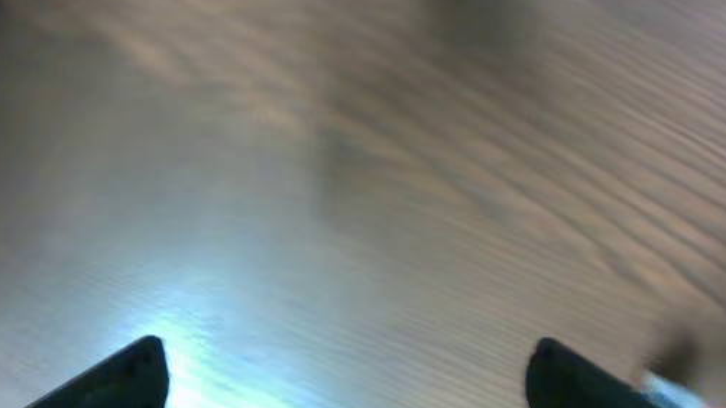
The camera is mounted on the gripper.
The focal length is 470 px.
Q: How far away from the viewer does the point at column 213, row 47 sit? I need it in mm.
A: 241 mm
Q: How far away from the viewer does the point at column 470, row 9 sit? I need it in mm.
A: 258 mm
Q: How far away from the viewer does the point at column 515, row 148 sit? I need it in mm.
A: 262 mm
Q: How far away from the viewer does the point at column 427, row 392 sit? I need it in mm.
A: 258 mm
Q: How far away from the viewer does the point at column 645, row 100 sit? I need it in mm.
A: 271 mm
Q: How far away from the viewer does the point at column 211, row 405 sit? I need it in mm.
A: 243 mm
